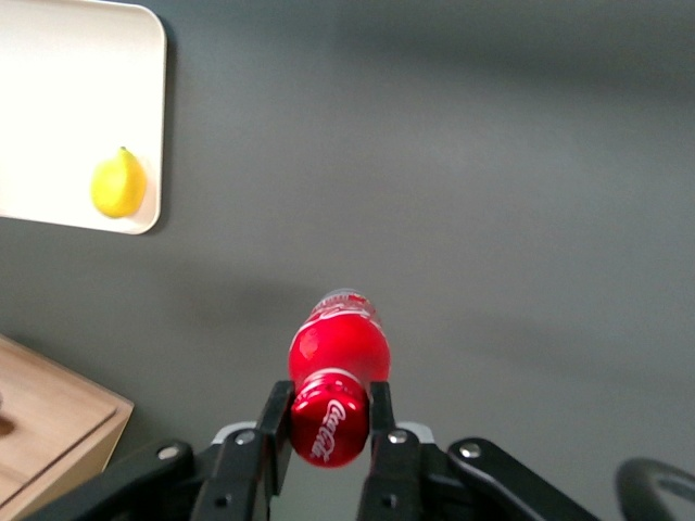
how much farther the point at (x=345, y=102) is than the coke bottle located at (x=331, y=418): 36.2 cm
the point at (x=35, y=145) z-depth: 52.2 cm
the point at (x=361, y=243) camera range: 52.2 cm
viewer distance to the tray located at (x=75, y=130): 51.5 cm
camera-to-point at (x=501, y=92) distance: 48.2 cm
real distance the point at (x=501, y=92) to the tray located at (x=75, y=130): 51.9 cm
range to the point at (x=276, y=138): 50.4 cm
